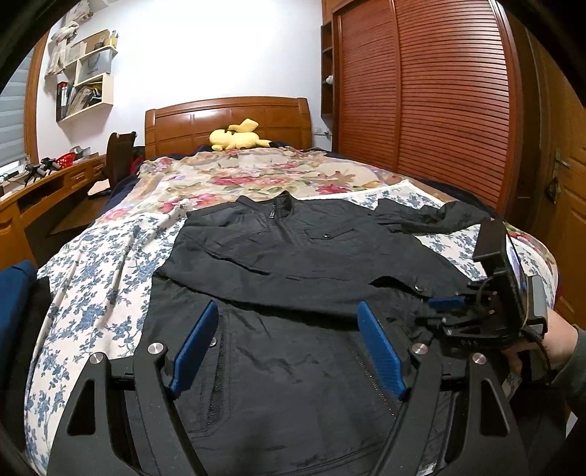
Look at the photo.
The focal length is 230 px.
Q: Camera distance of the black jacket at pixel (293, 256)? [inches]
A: 15 inches
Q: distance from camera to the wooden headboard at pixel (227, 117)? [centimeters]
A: 150 centimeters
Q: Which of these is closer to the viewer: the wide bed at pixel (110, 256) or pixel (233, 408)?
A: pixel (233, 408)
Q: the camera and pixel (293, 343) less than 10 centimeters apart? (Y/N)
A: N
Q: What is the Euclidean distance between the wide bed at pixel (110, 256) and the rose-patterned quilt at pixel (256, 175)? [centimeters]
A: 78 centimeters
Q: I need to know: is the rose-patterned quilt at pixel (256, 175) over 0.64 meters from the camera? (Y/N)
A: Y
